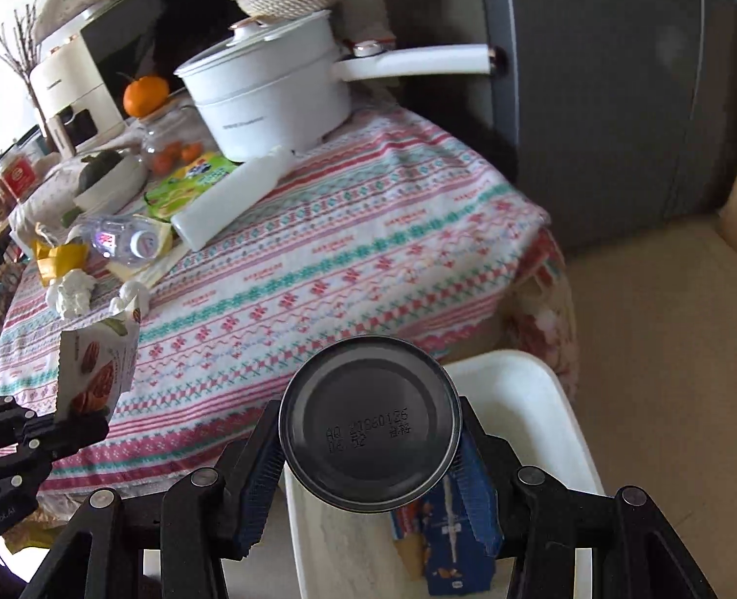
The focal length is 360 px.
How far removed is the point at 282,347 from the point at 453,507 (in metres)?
0.30

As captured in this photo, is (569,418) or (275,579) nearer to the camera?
(569,418)

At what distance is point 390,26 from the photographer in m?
0.73

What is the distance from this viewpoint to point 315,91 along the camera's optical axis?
42.0 cm

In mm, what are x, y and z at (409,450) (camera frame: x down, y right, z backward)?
(35, 10, -80)

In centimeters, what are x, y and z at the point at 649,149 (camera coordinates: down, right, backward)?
(-27.0, 49.7, -46.4)

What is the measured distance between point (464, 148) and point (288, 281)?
0.26 metres

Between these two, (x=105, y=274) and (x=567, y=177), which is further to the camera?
(x=567, y=177)

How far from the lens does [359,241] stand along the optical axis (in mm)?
328

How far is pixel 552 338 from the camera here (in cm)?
34.0

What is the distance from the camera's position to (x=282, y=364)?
25.9cm

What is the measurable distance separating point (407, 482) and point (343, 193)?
347 millimetres

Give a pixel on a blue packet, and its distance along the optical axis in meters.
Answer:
[456, 555], 0.347 meters

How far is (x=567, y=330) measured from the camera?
358 mm

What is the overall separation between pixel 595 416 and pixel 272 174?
0.57 metres

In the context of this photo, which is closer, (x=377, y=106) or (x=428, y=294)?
(x=428, y=294)

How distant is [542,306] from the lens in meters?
0.32

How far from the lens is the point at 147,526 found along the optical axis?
1.95 inches
